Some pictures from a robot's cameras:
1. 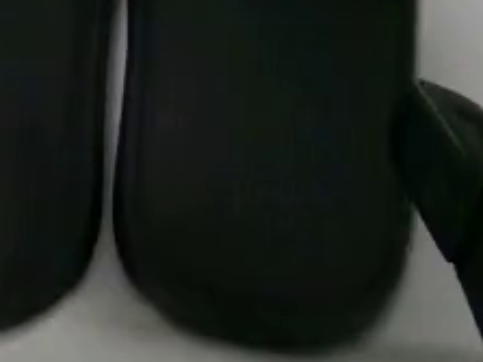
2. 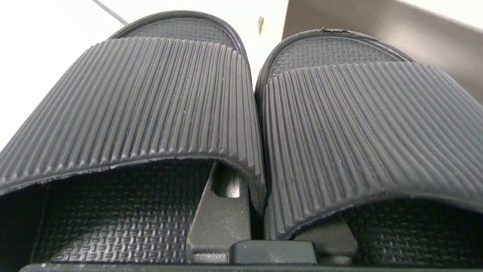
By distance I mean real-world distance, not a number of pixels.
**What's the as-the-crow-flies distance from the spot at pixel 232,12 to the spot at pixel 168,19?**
approx. 26.4 centimeters

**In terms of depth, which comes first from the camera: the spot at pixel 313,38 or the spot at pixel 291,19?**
the spot at pixel 313,38

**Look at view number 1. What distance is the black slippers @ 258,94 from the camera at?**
approx. 21.4 centimeters

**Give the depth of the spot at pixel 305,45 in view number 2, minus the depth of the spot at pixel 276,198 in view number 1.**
-7.8 centimeters

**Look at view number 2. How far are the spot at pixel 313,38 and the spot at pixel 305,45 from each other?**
approx. 0.7 centimeters

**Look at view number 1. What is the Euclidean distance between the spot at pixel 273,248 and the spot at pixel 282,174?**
approx. 2.1 centimeters

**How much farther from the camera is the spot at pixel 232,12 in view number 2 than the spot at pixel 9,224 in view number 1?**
17.4 centimeters

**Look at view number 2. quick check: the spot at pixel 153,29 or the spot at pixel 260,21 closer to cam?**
the spot at pixel 153,29

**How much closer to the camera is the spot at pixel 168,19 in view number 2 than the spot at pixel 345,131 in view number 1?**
8.3 centimeters

